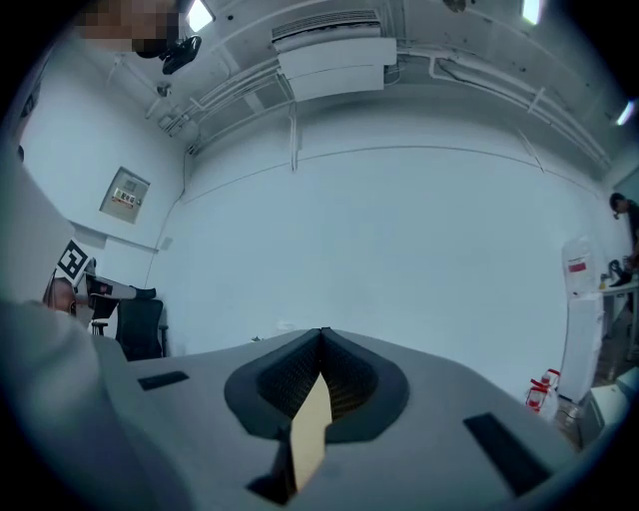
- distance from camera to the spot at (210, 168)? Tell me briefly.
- Measured from the camera, the spot at (210, 168) is 149 cm away.
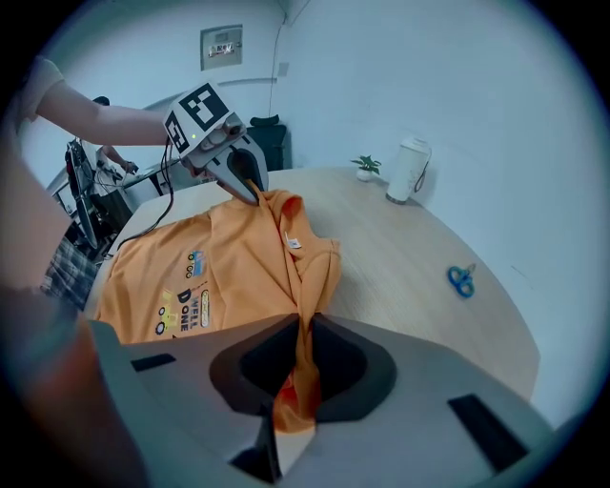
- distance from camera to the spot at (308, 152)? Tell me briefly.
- Measured from the camera, the spot at (308, 152) is 114 cm away.
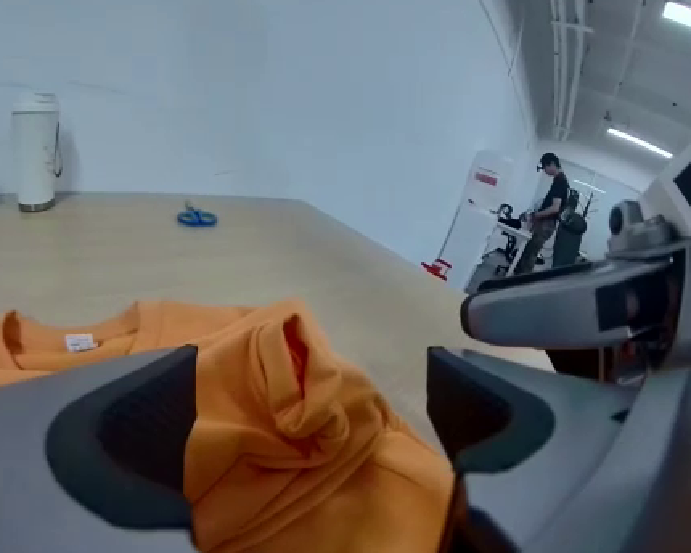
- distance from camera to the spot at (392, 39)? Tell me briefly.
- Measured from the camera, the spot at (392, 39) is 63 cm away.
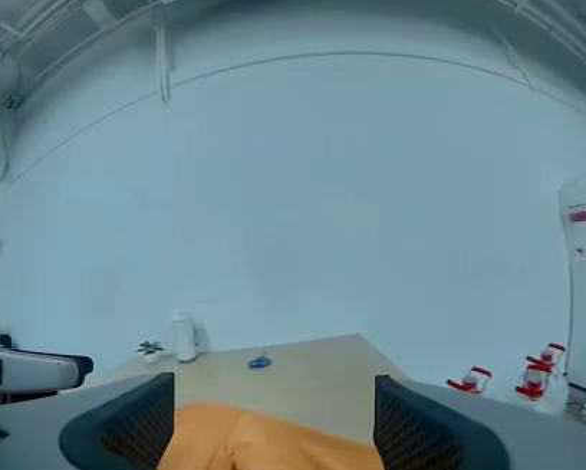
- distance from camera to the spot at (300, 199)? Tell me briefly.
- Measured from the camera, the spot at (300, 199) is 89 cm away.
